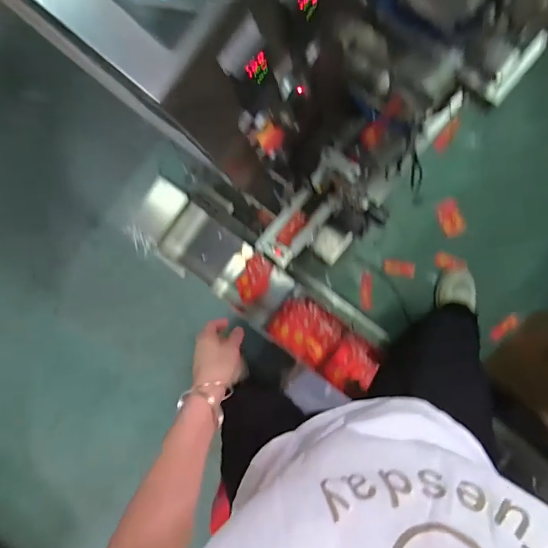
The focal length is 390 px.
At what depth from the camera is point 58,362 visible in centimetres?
144.6

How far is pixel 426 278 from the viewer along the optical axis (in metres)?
1.190

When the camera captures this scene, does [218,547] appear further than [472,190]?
No

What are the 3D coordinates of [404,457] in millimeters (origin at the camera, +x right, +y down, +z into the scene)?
(96, 135, 289)

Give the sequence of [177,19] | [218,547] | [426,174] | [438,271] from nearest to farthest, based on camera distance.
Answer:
[218,547] → [177,19] → [438,271] → [426,174]

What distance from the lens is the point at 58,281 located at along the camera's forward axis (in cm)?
142.0

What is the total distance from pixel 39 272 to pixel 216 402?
1.231m

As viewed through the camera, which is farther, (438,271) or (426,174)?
(426,174)

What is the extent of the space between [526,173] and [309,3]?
101.4cm

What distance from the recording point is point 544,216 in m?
1.087

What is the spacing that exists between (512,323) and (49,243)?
1.546m

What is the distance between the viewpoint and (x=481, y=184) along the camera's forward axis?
1.236 metres

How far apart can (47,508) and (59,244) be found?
925 mm

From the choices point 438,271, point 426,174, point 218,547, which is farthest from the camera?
point 426,174

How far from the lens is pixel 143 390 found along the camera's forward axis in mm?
1348

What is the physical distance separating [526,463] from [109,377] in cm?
125.2

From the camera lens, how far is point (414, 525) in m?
0.252

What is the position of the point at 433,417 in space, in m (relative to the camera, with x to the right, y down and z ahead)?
(0.192, 0.173, 0.474)

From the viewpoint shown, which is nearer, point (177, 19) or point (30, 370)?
point (177, 19)

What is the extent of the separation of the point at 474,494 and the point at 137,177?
1.260 metres

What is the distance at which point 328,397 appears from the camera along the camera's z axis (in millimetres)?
1093

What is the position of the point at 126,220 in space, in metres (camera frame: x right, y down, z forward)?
(-0.494, -0.180, 1.316)

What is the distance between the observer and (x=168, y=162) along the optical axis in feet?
4.156
